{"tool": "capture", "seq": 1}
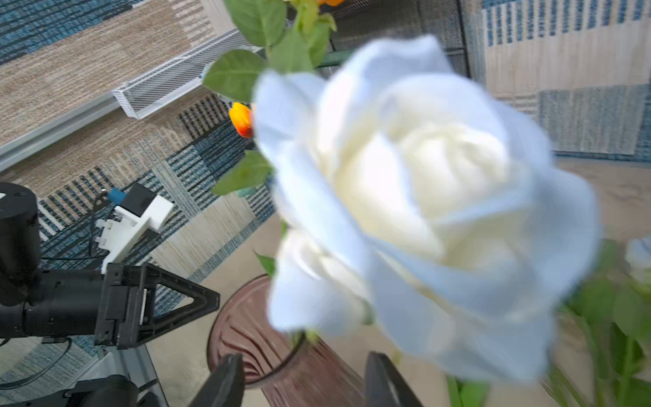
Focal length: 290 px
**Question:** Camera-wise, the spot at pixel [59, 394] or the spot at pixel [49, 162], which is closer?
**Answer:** The spot at pixel [59, 394]

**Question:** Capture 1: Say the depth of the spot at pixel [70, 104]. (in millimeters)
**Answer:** Around 505 millimetres

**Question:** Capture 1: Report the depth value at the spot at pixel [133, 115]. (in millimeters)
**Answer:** Around 502 millimetres

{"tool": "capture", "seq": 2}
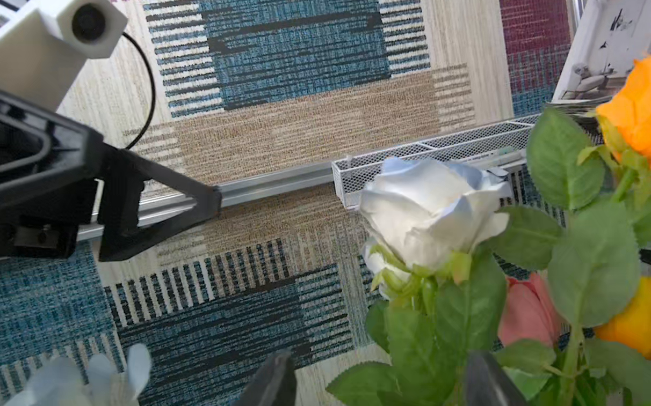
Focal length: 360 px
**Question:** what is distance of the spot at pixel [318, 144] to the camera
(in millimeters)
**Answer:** Around 565 millimetres

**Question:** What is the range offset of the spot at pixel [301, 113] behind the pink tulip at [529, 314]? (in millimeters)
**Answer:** Around 357 millimetres

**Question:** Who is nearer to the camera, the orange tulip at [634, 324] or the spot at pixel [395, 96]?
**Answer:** The orange tulip at [634, 324]

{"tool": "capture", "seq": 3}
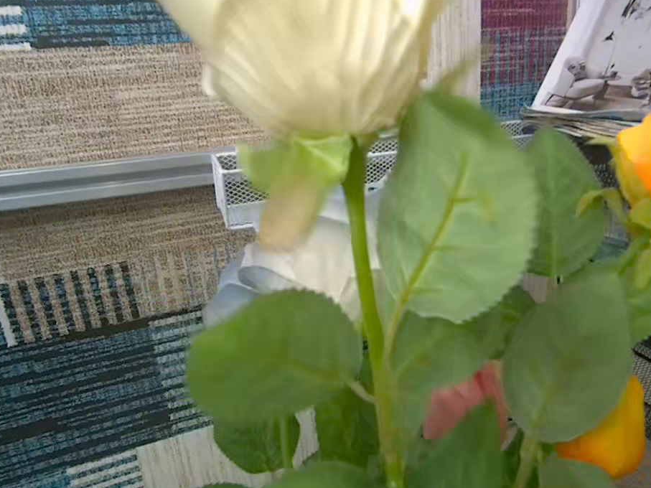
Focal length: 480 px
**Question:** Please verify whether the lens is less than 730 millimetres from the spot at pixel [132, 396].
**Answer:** Yes

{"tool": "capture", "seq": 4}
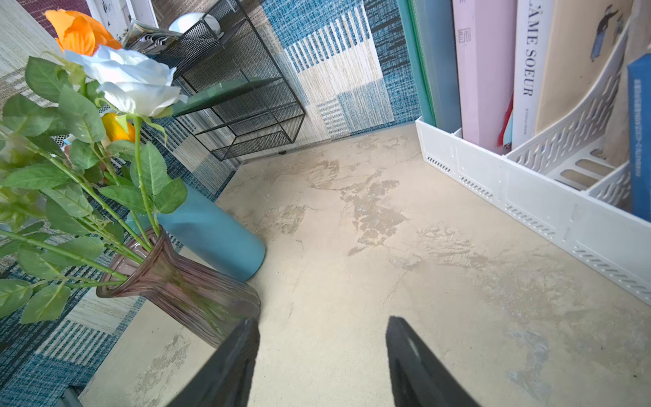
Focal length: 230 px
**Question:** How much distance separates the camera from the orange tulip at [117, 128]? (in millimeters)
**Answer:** Around 307 millimetres

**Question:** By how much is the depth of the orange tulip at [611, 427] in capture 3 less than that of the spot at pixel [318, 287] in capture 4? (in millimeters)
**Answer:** 224 millimetres

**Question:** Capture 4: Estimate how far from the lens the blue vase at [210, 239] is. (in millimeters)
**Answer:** Around 414 millimetres

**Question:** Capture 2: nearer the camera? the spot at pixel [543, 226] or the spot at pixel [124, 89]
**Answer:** The spot at pixel [543, 226]

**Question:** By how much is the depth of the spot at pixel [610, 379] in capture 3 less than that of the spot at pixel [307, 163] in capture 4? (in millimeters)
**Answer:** 516 millimetres

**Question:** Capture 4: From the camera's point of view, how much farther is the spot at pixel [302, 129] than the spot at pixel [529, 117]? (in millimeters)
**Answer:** Around 446 millimetres

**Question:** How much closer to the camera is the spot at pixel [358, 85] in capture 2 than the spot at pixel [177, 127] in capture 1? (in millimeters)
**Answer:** 86 millimetres

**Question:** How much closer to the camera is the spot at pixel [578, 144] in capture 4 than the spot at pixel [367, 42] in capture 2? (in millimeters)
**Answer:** 226 millimetres

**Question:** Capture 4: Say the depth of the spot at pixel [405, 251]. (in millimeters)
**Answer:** Around 362 millimetres

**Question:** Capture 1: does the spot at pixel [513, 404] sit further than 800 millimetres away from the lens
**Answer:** No

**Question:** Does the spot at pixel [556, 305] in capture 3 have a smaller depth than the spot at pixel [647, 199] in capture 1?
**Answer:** Yes

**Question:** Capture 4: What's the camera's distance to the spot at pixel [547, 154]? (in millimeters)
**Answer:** Around 305 millimetres

